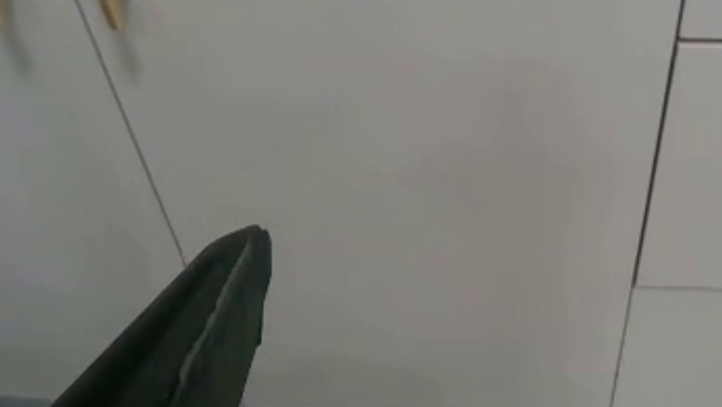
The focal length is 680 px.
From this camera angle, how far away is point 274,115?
488 millimetres

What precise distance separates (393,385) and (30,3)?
1.368 ft

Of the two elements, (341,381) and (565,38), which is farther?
(341,381)

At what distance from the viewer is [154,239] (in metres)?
0.594

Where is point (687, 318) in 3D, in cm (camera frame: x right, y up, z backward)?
(27.0, -9.4, -51.9)

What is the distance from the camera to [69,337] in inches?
27.95

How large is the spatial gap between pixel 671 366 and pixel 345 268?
29.9cm

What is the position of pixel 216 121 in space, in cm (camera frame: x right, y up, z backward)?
(-9.6, 5.6, -50.4)

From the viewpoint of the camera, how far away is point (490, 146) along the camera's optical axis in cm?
46.2

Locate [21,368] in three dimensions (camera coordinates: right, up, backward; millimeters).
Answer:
(-349, -175, -767)

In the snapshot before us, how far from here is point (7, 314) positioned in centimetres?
70.5

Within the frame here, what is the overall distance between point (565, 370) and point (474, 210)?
0.198 m

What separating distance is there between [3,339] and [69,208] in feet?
0.748

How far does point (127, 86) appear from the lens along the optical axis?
1.650 feet

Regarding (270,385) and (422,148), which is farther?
(270,385)

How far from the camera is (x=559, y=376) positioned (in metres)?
0.592

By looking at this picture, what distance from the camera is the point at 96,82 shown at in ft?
1.664

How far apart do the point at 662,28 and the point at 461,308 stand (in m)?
0.278

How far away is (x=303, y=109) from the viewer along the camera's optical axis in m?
0.478

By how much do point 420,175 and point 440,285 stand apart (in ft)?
0.359
